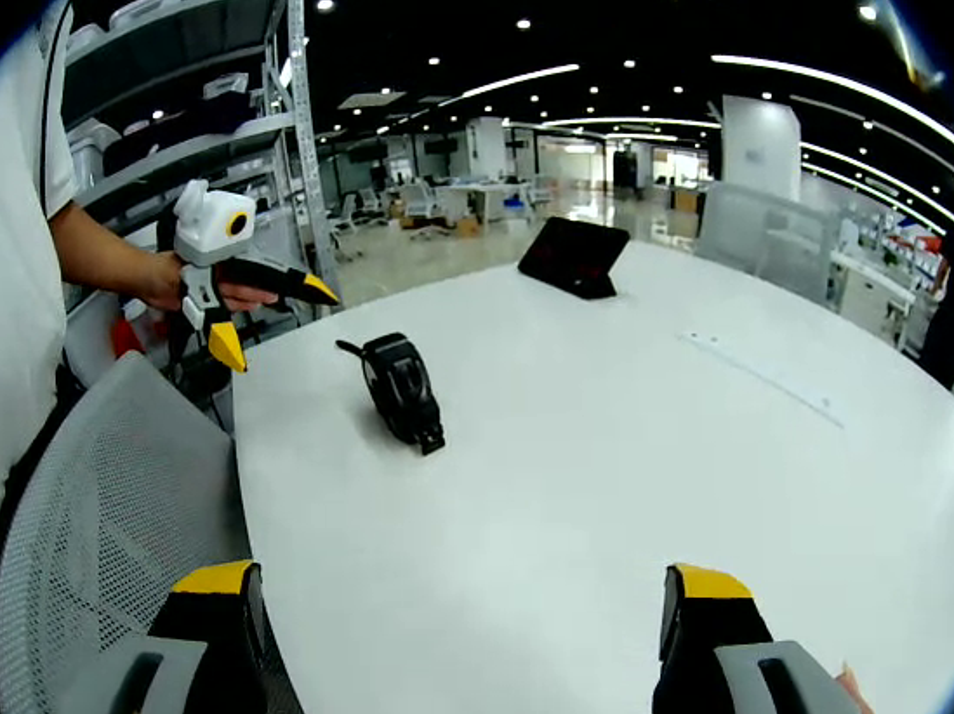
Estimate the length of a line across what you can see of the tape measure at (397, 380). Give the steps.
Actual size: about 11.5 cm
Endpoints: (372, 340), (439, 448)
Size in pixels = sqrt((439 - 372)^2 + (448 - 340)^2) = 127 px
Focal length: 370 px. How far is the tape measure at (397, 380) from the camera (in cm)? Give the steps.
Depth = focal length * actual size / size in pixels = 370 * 11.5 / 127 = 33.5 cm
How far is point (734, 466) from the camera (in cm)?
25.1
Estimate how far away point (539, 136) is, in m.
4.67
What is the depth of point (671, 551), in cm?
20.4
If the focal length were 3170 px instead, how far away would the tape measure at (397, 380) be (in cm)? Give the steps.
Depth = focal length * actual size / size in pixels = 3170 * 11.5 / 127 = 287.0 cm
